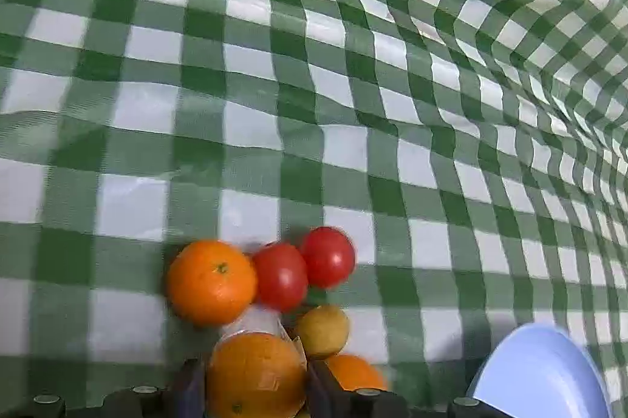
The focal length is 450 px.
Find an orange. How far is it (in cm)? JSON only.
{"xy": [211, 279], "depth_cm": 19.0}
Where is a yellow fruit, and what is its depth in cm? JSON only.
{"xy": [323, 329], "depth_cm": 21.4}
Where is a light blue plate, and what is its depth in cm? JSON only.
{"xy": [539, 375], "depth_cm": 27.6}
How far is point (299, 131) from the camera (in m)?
0.266
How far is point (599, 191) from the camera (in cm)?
44.1
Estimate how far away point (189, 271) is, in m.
0.190
